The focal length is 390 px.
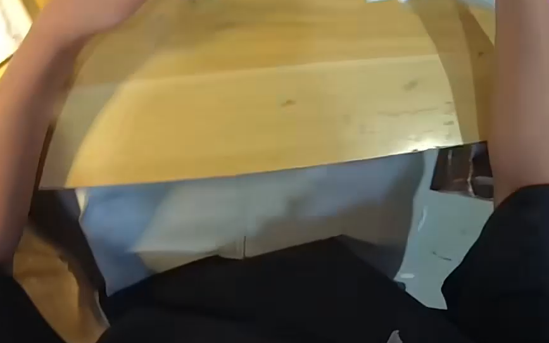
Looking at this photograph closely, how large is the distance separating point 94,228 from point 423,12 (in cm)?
46.4

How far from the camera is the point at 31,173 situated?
28.8cm

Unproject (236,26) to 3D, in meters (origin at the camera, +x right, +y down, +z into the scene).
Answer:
(-0.031, -0.123, 0.316)

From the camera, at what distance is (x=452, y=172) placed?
0.65 m

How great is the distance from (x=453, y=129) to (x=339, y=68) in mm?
133

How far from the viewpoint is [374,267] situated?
49.5 centimetres

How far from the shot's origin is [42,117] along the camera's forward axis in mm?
271

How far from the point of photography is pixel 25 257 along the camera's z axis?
681mm

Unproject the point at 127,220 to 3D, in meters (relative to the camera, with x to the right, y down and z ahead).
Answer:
(-0.177, 0.064, 0.451)

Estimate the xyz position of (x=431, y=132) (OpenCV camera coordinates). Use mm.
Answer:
(150, -33, 350)

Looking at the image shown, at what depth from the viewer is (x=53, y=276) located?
693mm

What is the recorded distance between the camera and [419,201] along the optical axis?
1132mm

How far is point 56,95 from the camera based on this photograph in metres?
0.27

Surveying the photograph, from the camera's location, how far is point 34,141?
10.77 inches
